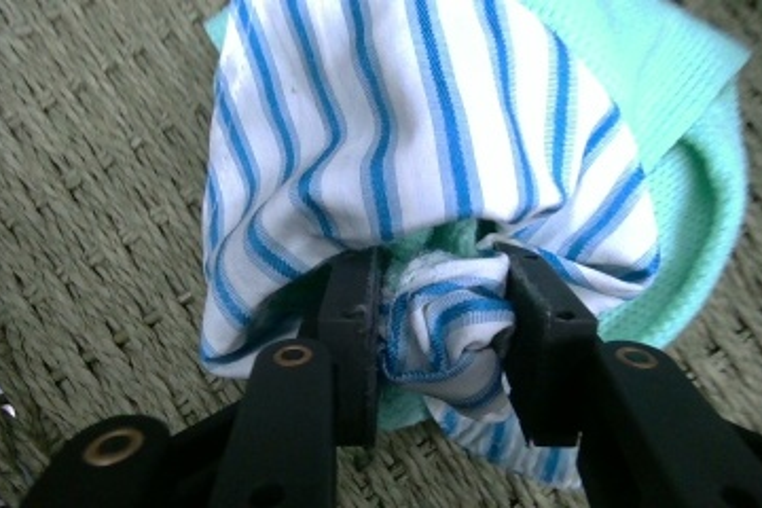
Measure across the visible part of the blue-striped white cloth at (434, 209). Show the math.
Actual size ≈ 10.0 cm
Edges: (212, 138), (649, 279)
Size in pixels = √((649 - 212)² + (279 - 138)²) = 459 px
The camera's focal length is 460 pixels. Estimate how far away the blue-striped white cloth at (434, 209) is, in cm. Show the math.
Depth = focal length · actual size / size in pixels = 460 · 10.0 / 459 = 10.0 cm
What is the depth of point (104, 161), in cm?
14.1
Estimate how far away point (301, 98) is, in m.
0.10
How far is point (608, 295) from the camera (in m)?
0.10
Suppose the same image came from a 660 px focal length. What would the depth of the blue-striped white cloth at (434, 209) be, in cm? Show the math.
Depth = focal length · actual size / size in pixels = 660 · 10.0 / 459 = 14.4 cm
